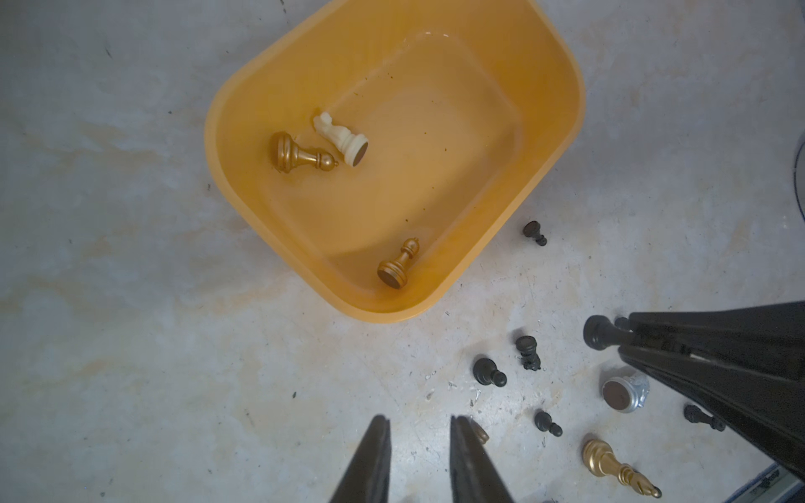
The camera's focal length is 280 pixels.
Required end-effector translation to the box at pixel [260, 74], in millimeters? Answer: Left: 84 mm, up: 104 mm, forward: 125 mm.
